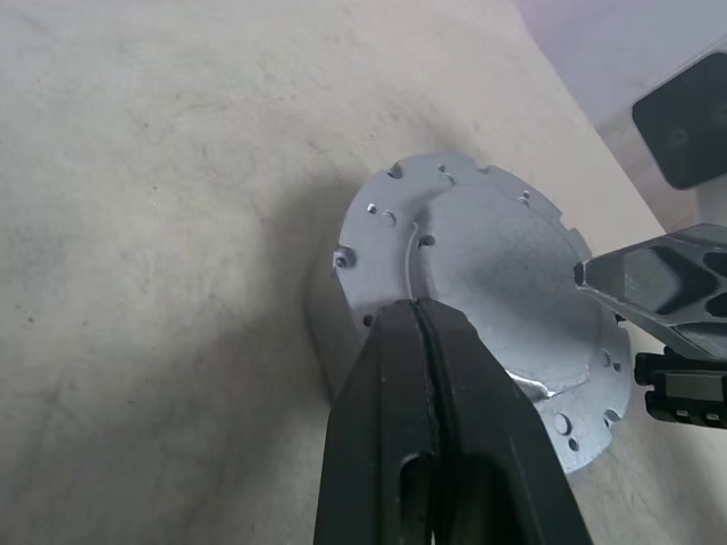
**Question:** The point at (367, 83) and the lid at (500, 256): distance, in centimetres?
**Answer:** That's roughly 13.7 cm.

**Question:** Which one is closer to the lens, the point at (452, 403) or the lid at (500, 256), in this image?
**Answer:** That would be the point at (452, 403).

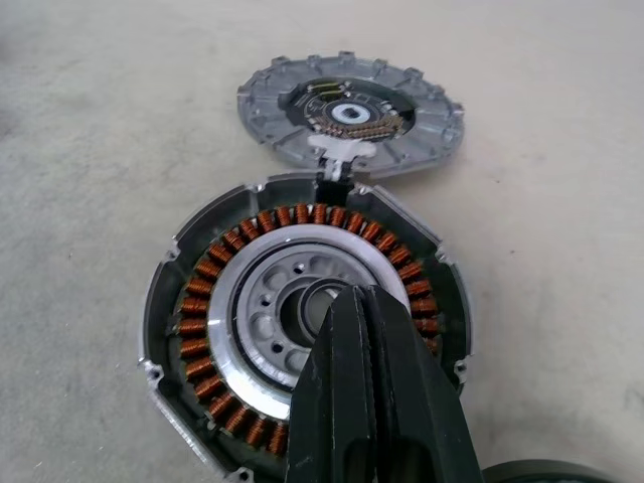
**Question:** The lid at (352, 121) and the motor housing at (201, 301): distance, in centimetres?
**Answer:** That's roughly 9.1 cm.

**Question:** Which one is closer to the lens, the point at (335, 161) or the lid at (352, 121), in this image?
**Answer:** That would be the point at (335, 161).

